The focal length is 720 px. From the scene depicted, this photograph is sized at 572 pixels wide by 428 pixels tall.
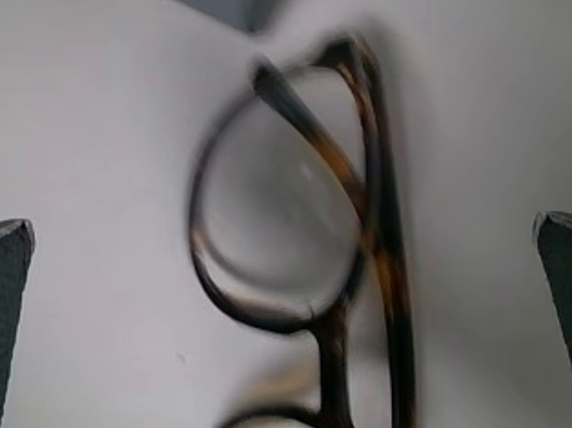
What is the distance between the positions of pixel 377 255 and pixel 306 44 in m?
0.05

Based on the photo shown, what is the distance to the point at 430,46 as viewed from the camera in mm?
163

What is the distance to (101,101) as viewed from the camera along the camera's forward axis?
0.559ft

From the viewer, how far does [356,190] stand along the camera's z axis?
6.16 inches

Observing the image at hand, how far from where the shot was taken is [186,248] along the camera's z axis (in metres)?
0.16

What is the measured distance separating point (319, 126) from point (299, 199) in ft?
0.06

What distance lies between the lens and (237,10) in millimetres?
153

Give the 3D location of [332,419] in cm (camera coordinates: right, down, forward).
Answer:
(0.9, 4.1, 15.0)

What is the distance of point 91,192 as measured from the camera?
16.7 cm

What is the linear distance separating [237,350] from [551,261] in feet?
0.25

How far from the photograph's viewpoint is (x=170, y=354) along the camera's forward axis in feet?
0.53

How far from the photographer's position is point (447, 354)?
153 mm

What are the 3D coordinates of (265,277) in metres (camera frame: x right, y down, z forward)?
(-0.005, 0.014, 0.160)

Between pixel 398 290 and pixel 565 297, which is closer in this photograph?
pixel 565 297

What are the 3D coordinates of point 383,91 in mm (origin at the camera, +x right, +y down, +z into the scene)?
(21, -27, 162)

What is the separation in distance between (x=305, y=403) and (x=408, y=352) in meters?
0.03

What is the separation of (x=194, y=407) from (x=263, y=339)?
0.070 ft

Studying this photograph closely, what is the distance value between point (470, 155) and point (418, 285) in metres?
0.03

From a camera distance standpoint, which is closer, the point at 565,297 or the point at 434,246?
the point at 565,297

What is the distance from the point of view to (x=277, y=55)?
0.17m
